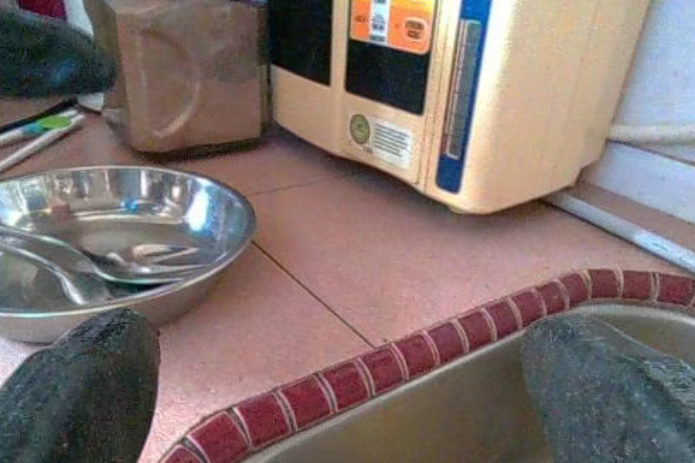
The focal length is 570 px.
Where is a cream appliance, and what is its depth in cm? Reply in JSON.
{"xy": [474, 88], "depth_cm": 29.1}
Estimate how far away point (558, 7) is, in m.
0.275
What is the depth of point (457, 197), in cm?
32.2
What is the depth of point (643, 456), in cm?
6.7
